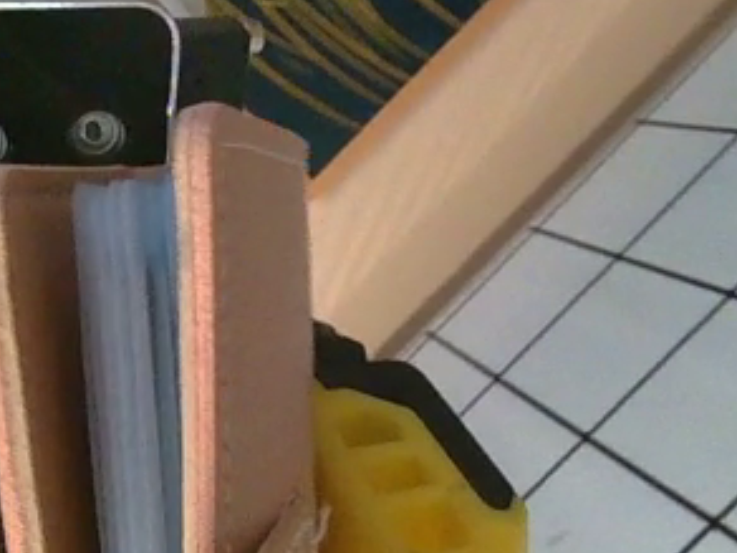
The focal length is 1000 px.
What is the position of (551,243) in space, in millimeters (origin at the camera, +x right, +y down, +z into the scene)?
(117, -20, 682)

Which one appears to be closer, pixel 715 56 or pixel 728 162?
pixel 728 162

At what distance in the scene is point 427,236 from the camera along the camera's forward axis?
78.7 centimetres

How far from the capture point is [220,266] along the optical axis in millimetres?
89

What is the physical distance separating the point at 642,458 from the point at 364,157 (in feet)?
1.155

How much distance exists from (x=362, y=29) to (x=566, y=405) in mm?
330

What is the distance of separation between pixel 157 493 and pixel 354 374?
77 millimetres

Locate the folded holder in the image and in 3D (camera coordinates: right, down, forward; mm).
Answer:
[235, 332], at (-12, 5, 92)

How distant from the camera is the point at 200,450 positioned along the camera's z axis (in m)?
0.090

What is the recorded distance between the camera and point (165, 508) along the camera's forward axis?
96mm

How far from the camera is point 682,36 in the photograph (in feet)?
2.706

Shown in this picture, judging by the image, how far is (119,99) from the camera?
0.516 feet

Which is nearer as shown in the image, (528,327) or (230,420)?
(230,420)

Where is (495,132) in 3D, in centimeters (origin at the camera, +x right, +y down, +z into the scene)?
(9.3, -10.6, 78.8)

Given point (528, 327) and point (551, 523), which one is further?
point (528, 327)

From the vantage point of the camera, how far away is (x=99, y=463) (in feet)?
0.320

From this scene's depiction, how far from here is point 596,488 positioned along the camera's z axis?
1.589 ft
